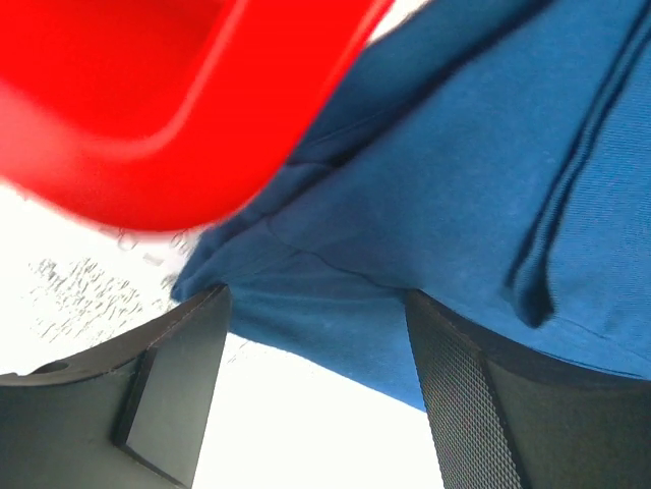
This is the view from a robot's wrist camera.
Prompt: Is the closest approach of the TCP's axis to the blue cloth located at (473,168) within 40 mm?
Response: No.

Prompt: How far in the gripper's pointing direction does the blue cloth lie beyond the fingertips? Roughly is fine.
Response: 21 mm.

